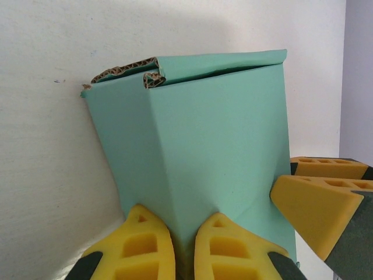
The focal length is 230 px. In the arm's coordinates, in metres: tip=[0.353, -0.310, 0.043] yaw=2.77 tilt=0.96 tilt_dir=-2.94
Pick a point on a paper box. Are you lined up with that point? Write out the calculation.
Paper box: at (198, 146)
Where the gripper would land if lowered straight down: (144, 210)
Offset right in the image ≈ -0.012 m, after correcting for the viewing angle (in raw pixels, the point is right of the landing spot)
Offset up in the image ≈ 0.032 m
Image right, in the arm's axes = (cos(yaw), sin(yaw)) = (cos(2.77), sin(2.77)) = (-0.932, 0.363)
Image up, in the arm's axes = (-sin(yaw), cos(yaw)) = (-0.363, -0.932)
Move = offset right × image right + offset up × image up = -0.012 × (-0.932, 0.363) + 0.032 × (-0.363, -0.932) = (0.000, -0.034) m
Goal = tip + move = (0.353, -0.310) + (0.000, -0.034) = (0.353, -0.344) m
Distance to move = √(0.000² + (-0.034)²) = 0.034 m
Lined up (within 0.02 m)? 0.034 ≥ 0.02, so no
